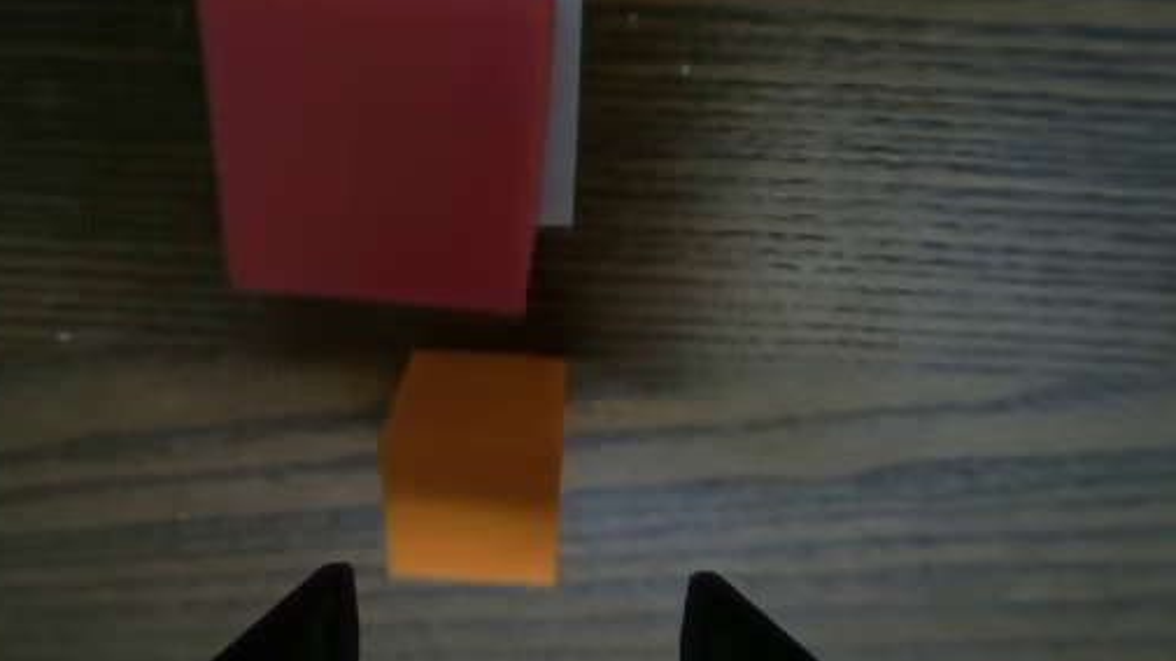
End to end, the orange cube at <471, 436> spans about 1.4 in.
